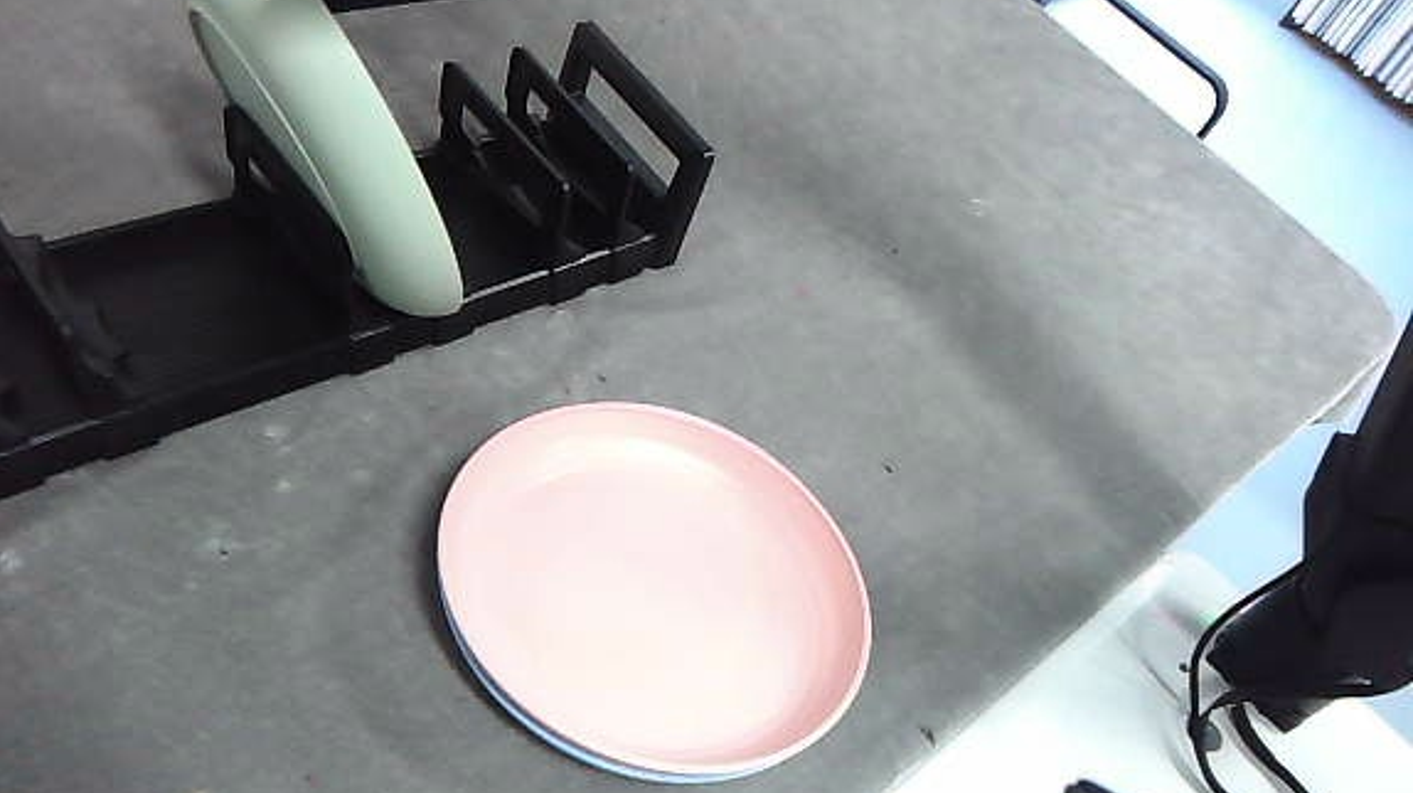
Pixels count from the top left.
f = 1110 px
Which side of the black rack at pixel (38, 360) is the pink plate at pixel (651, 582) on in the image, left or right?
Right
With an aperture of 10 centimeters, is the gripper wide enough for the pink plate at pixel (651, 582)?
No
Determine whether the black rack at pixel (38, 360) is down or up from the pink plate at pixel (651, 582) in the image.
Up
